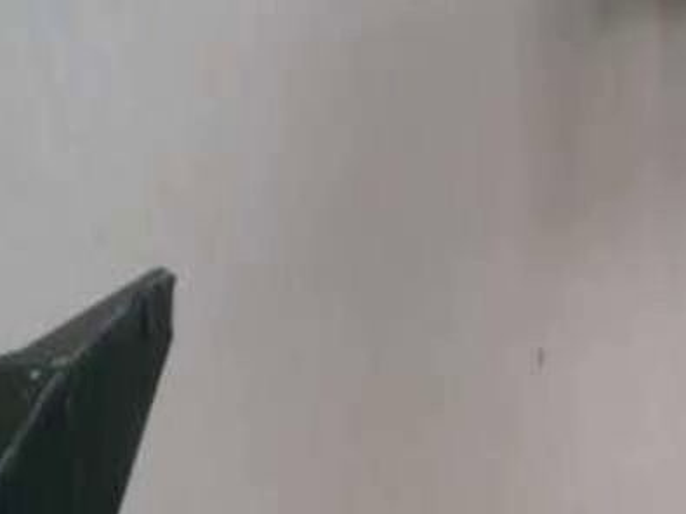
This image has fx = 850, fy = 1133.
How far does the camera sit from the point at (245, 268)?
=> Its depth is about 52.2 cm.
How far does the camera sit from the point at (395, 118)?
=> Its depth is about 48.5 cm.
How far does the camera sit from the point at (178, 68)?
=> Its depth is about 49.1 cm.
How far does the camera sit from the point at (495, 339)?
=> Its depth is about 51.9 cm.
How far does the camera sit from the point at (320, 18)?
=> Its depth is about 47.3 cm.
